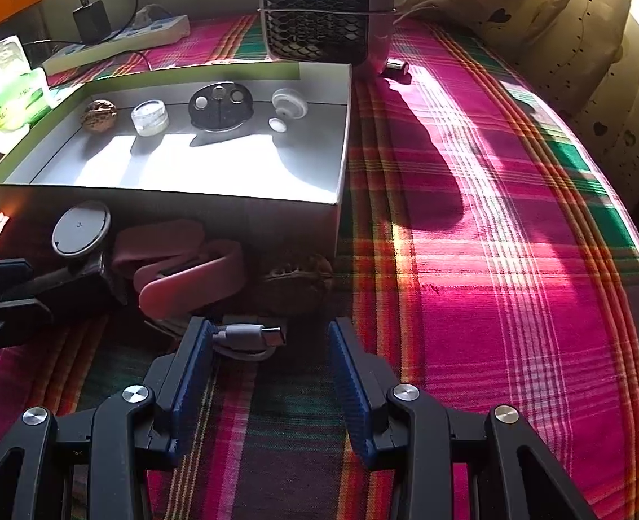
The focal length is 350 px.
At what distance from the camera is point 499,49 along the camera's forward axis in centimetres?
43.4

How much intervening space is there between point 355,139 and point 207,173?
0.098 meters

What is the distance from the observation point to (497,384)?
125mm

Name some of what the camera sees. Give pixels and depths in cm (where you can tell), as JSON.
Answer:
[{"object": "walnut", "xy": [298, 279], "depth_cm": 13.0}, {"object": "pink case", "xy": [190, 282], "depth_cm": 12.8}, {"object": "white USB cable", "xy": [252, 338]}]

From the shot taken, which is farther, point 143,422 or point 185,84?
point 185,84

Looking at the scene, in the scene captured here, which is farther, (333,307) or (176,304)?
(333,307)

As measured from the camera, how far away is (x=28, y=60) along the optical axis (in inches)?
16.62

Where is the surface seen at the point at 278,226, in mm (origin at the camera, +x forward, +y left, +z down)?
(145, 17, -14)

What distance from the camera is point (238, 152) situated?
8.21 inches

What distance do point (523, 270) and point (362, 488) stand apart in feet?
0.417

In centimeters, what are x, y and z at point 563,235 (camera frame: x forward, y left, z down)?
(17.2, -14.9, -1.2)

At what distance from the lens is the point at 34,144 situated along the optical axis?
191 mm

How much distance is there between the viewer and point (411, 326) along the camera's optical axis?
0.142 m

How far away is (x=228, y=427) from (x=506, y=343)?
0.395 feet

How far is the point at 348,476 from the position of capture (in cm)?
10.6

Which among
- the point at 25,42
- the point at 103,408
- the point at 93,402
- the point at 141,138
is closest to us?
the point at 103,408

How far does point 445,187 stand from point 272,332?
13.2 cm

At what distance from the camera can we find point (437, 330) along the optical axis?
0.141m
